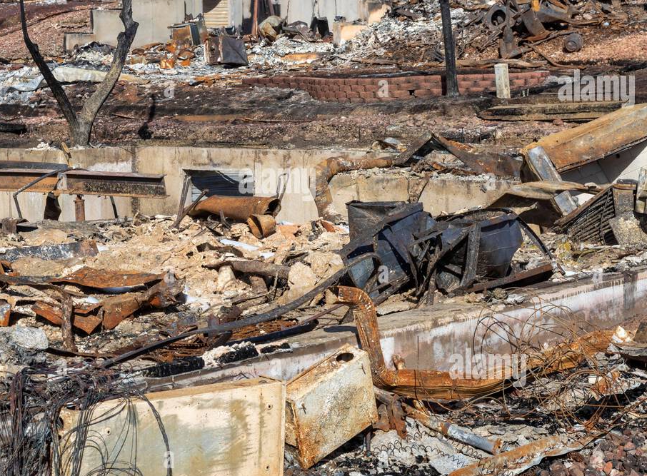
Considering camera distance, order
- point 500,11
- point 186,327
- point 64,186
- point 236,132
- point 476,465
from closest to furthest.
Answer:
1. point 476,465
2. point 186,327
3. point 64,186
4. point 236,132
5. point 500,11

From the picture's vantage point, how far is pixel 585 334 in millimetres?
6335

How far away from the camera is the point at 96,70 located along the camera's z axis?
1959 centimetres

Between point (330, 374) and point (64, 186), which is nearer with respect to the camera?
point (330, 374)

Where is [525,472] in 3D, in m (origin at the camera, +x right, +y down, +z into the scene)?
(1.13, 1.32, 4.85)

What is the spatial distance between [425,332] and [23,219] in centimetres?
538

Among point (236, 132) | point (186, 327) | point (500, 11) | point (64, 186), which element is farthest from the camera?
point (500, 11)

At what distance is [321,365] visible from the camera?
4.98 metres

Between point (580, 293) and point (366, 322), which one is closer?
point (366, 322)

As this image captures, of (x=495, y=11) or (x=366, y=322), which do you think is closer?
(x=366, y=322)

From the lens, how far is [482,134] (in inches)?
497

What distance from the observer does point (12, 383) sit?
445cm

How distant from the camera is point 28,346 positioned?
5.68 metres

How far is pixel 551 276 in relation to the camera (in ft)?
21.9

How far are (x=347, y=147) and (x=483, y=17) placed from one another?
31.6ft

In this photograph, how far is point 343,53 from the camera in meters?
22.3

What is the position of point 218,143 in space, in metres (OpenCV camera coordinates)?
(-1.77, -1.59, 14.15)

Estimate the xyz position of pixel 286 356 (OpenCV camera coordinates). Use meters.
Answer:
(-0.23, 0.73, 5.19)

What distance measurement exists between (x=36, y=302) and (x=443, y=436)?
3.27 m

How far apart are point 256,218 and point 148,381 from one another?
185 inches

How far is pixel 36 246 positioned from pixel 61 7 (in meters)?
22.6

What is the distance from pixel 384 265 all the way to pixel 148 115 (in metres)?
10.9

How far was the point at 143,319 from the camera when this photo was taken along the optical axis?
257 inches
